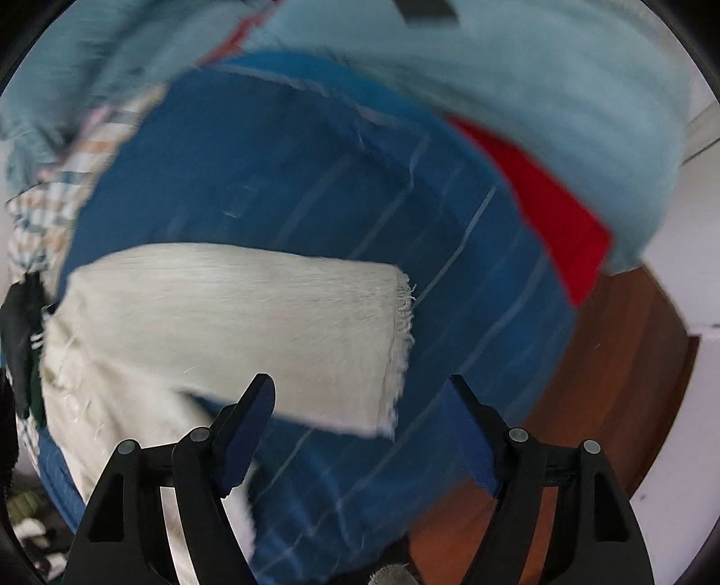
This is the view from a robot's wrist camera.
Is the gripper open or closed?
The gripper is open.
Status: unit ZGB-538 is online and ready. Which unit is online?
ZGB-538
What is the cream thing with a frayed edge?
It is a piece of cloth, possibly a towel or scarf.
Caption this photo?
Gripper above a cloth on a bed
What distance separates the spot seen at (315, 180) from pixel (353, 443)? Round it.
approx. 19 cm
